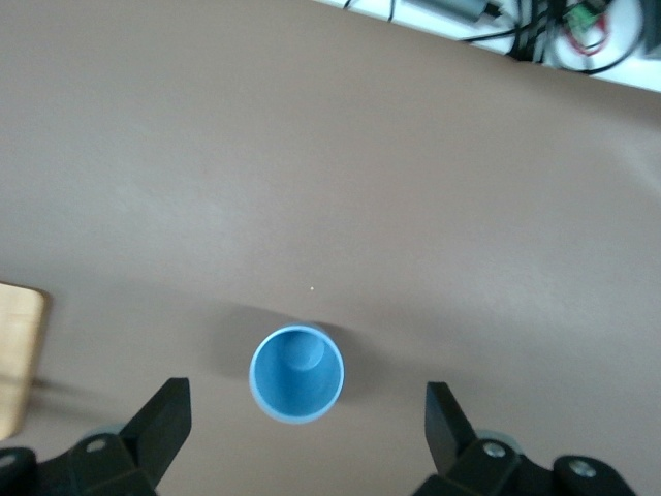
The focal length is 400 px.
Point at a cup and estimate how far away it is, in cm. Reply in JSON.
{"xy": [296, 366], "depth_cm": 44.0}
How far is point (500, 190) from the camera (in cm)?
45.6
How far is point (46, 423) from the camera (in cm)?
42.5
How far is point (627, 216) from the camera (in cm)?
46.4
